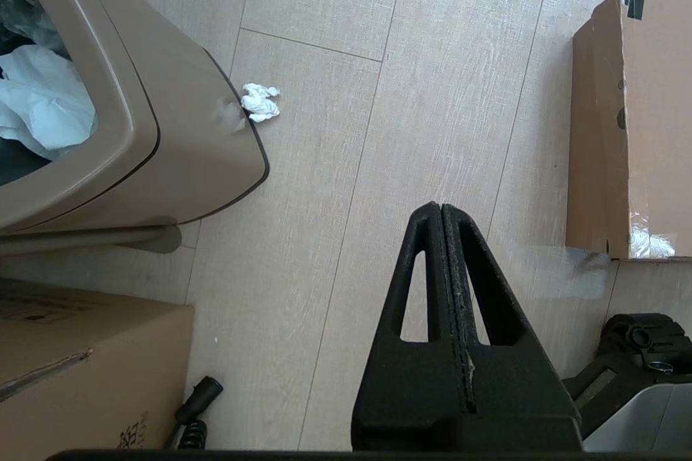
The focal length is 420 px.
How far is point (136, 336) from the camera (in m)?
0.532
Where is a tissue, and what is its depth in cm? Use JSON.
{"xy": [257, 103], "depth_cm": 62.8}
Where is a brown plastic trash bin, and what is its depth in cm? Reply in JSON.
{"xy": [168, 162], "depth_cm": 38.5}
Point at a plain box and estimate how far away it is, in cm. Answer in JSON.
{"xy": [91, 347], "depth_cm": 46.3}
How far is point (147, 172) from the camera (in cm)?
37.4
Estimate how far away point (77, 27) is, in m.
0.307
